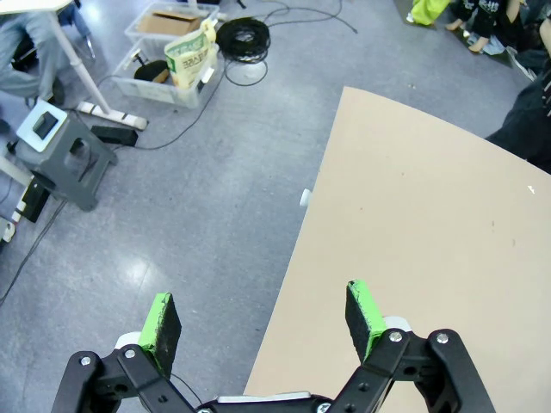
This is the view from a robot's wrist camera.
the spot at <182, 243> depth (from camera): 142 cm
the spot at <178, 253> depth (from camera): 140 cm
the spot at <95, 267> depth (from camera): 138 cm
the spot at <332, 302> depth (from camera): 41 cm
